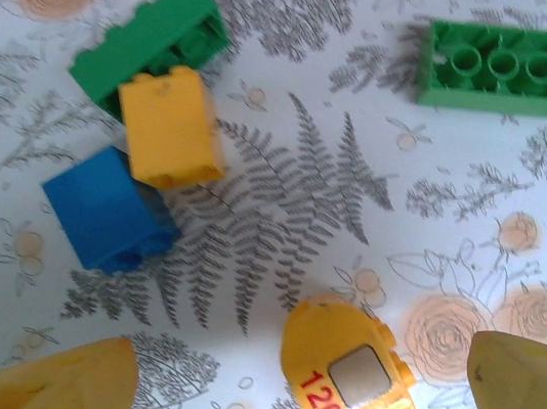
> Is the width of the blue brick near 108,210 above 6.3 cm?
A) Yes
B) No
B) No
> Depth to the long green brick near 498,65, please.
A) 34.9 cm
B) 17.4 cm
B) 17.4 cm
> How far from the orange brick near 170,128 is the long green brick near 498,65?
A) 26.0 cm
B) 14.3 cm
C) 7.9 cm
B) 14.3 cm
